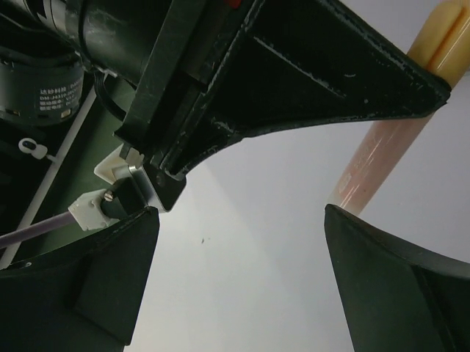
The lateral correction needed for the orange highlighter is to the right.
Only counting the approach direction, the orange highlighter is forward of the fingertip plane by 1.1 in.
